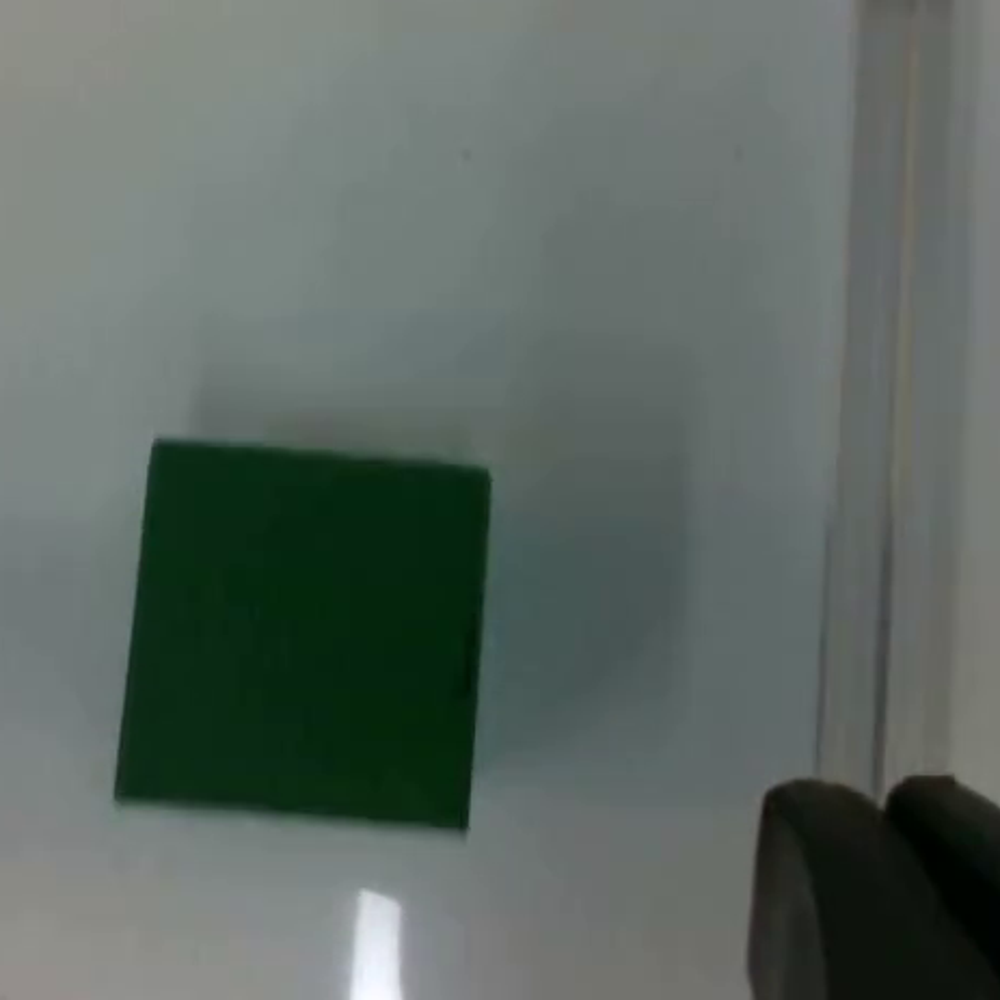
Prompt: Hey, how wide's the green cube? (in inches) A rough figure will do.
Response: 2 inches

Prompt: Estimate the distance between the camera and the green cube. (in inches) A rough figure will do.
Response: 7 inches

